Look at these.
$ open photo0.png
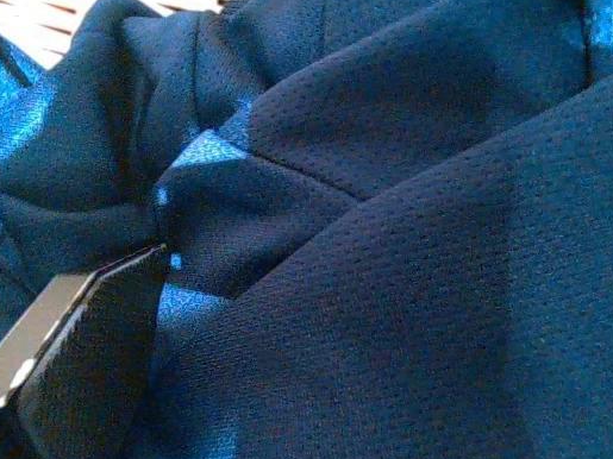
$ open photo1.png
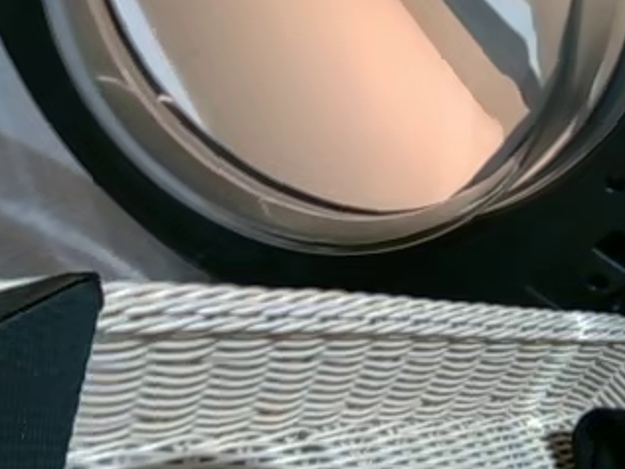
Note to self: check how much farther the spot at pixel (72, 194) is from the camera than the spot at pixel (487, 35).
43.1 cm.
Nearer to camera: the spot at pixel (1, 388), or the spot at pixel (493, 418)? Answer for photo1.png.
The spot at pixel (1, 388).
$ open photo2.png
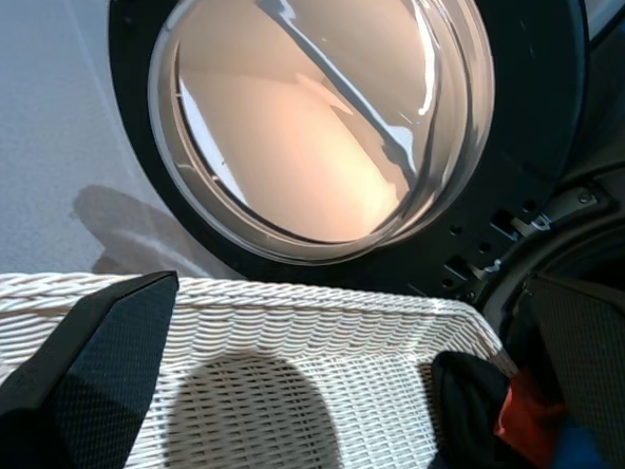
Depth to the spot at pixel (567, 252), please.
38.5 cm.
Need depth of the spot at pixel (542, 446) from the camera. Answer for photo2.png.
33.0 cm.
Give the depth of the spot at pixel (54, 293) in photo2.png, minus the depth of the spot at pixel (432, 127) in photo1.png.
-19.0 cm.
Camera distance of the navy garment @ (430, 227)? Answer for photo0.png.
5.8 cm.
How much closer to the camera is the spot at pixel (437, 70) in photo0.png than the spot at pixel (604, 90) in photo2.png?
27.5 cm.
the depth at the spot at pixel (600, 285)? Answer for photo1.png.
42.9 cm.
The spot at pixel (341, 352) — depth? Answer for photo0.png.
6.4 cm.
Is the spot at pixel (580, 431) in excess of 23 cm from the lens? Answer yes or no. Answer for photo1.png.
Yes.
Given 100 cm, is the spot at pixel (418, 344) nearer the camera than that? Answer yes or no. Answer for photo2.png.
Yes.
